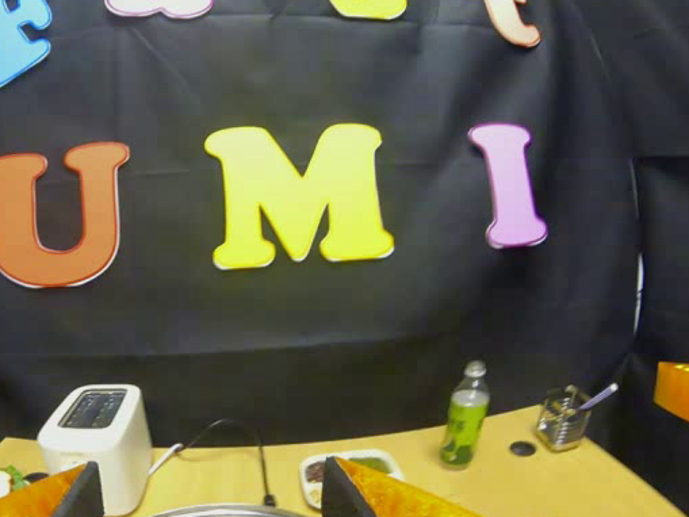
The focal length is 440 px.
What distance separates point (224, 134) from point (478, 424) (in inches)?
27.35

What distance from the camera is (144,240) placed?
2.307 ft

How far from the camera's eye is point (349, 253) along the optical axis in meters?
0.816

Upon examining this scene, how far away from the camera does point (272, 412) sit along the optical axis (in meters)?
0.789

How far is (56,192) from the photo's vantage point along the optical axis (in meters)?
0.649

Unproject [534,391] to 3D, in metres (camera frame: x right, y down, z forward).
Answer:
(0.457, 0.325, 0.893)

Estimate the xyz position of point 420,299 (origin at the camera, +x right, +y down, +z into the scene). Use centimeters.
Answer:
(15.4, 9.0, 85.6)

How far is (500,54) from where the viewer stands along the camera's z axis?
2.913ft

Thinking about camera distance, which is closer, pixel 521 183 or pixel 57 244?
pixel 57 244

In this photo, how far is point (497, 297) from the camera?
2.955 ft

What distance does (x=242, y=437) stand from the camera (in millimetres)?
725

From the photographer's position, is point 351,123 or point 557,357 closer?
point 351,123

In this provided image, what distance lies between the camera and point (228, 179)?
0.742 m

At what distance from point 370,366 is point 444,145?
1.723 ft

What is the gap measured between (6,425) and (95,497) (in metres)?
0.832

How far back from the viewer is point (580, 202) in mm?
934

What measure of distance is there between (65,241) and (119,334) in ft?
0.731

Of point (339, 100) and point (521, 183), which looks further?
point (521, 183)

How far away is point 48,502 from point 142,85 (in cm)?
80.6

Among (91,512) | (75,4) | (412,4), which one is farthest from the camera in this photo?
(412,4)

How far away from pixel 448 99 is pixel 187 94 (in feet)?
1.747

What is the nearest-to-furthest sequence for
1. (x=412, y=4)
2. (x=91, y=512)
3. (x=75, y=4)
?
(x=91, y=512), (x=75, y=4), (x=412, y=4)

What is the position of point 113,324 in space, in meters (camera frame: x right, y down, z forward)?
(-0.412, 0.135, 0.690)
